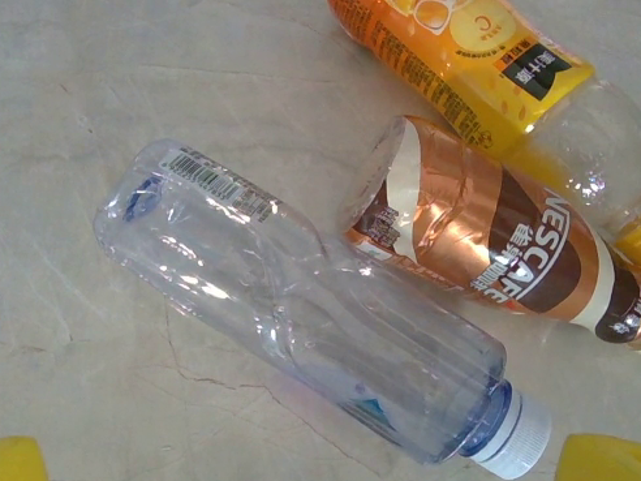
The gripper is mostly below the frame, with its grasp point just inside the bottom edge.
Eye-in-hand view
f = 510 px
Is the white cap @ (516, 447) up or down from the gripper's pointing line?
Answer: Go down.
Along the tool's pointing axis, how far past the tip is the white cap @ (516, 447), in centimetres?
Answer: About 6.6 centimetres along the axis.
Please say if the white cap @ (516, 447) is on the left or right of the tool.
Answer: Looks like right.
